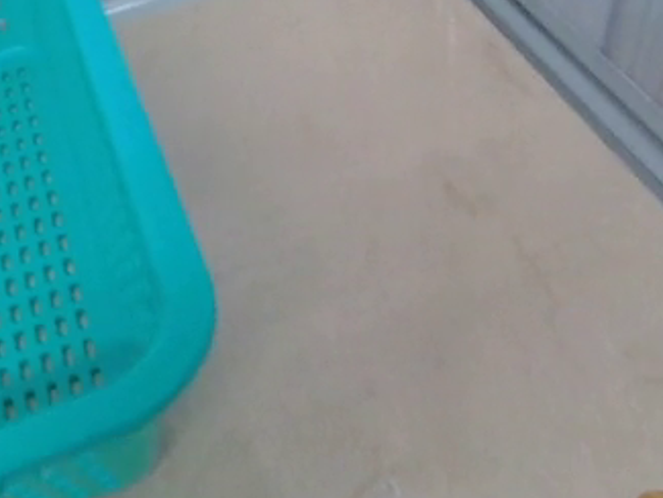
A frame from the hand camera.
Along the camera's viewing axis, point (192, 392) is thirty centimetres out.
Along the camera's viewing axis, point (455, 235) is thirty-four centimetres out.
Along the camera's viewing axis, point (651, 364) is thirty centimetres out.
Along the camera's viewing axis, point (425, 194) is thirty-six centimetres out.
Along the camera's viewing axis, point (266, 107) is forty centimetres out.
